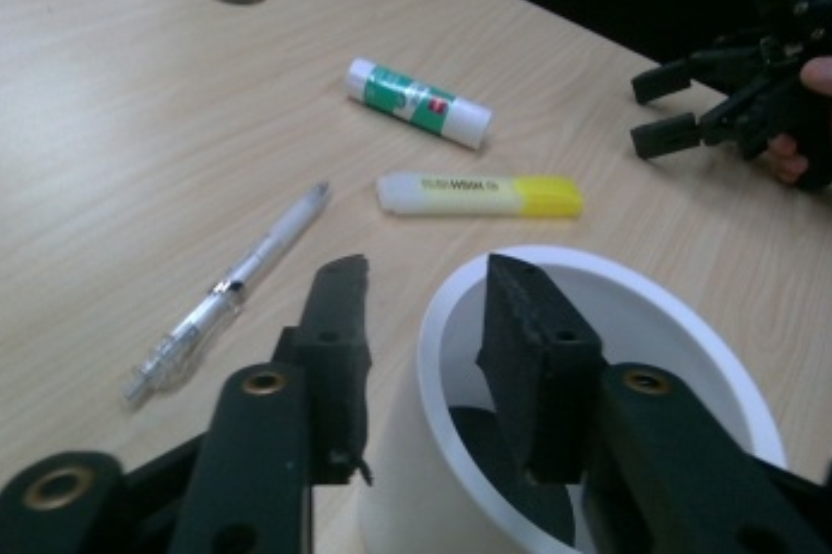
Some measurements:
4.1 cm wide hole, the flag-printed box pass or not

can't see any flag-printed box

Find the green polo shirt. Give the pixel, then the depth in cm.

no green polo shirt in view

Point to a green-and-white glue stick.

column 418, row 94

Give the pixel coordinates of the yellow highlighter.

column 480, row 195

